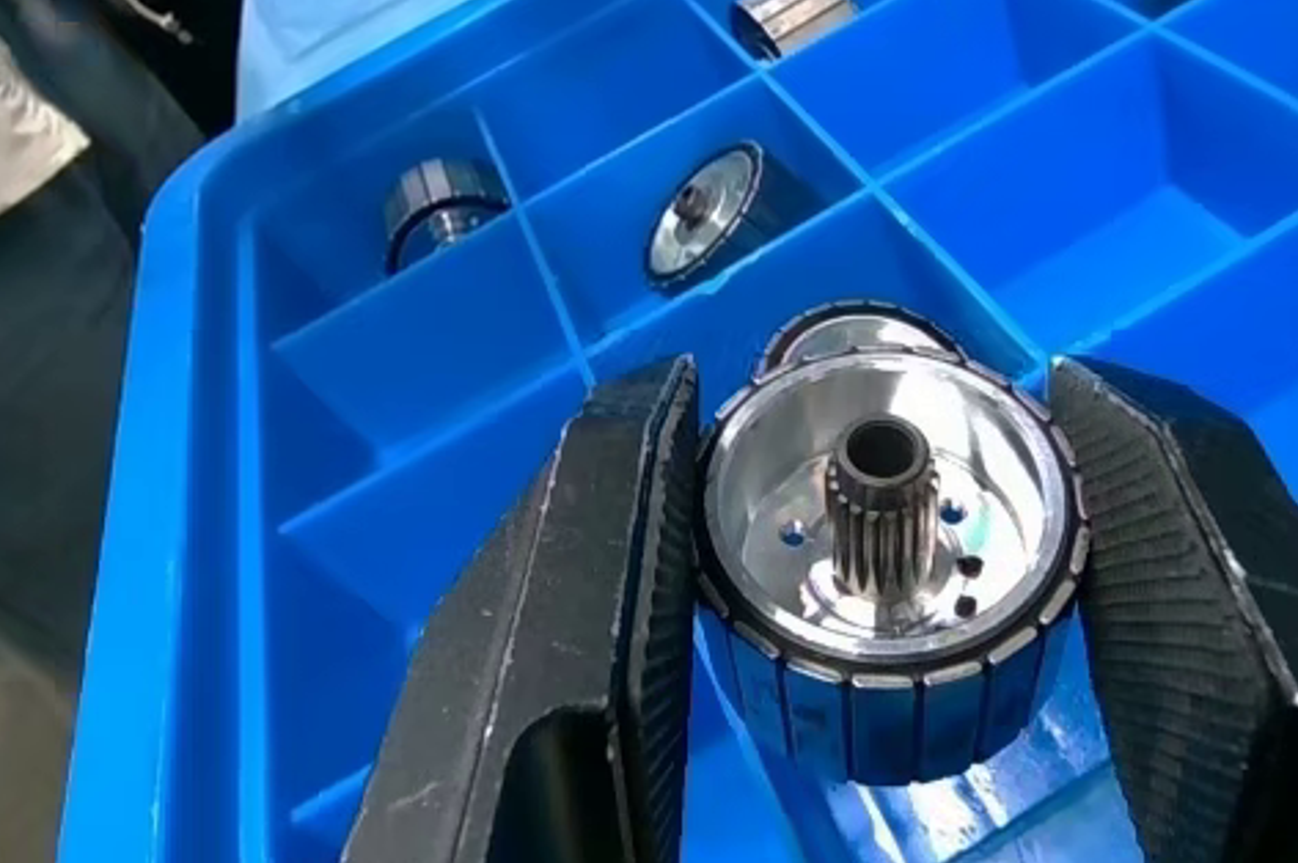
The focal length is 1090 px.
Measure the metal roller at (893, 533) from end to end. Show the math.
True size ≈ 3.6 cm
Edge pixels: (893, 353), (893, 784)
Size in pixels = 784 - 353 = 431 px
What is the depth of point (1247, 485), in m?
0.071
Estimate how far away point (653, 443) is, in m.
0.083
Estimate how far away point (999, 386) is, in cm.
9.4
